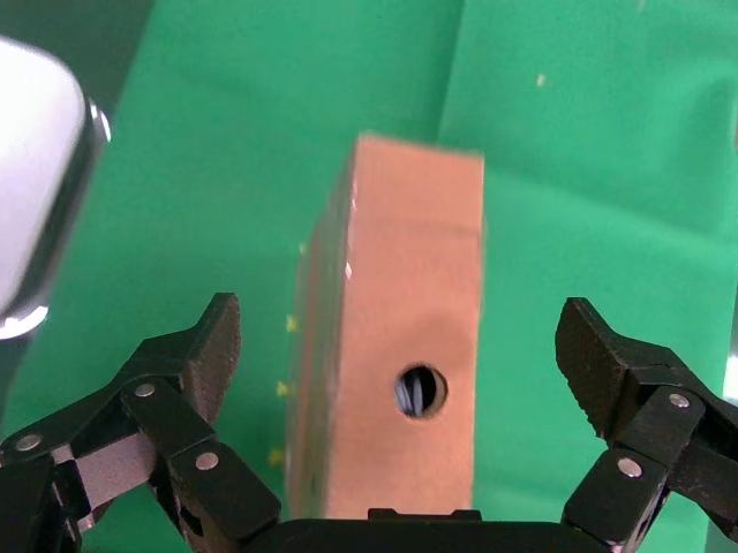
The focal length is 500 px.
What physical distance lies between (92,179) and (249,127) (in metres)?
0.135

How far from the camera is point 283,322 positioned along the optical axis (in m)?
0.414

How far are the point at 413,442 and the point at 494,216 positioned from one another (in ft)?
1.023

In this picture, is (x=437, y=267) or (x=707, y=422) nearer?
(x=707, y=422)

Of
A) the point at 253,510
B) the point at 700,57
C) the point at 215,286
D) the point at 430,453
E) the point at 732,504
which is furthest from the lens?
the point at 700,57

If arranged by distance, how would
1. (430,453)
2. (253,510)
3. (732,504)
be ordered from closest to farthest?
(253,510) < (732,504) < (430,453)

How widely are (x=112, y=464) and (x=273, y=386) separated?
31.7 centimetres

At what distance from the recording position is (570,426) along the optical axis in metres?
0.434

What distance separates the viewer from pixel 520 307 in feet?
1.456

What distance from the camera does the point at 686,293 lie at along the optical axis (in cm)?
47.2

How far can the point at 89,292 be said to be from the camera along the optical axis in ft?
1.303

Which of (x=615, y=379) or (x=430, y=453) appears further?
(x=430, y=453)

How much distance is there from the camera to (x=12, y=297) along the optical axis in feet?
1.278

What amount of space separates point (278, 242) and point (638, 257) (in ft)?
1.087

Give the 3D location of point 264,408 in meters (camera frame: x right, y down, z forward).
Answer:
(-0.083, 0.106, 0.401)

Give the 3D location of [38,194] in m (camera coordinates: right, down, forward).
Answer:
(-0.265, -0.066, 0.401)

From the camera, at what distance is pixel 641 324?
0.461m

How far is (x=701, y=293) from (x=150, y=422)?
52.3cm

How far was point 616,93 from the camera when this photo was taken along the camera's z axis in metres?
0.488

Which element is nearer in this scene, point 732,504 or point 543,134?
point 732,504

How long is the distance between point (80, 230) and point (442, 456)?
358 mm

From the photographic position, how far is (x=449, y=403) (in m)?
0.180

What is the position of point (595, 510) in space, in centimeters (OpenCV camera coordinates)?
(3.4, 3.5, 7.4)
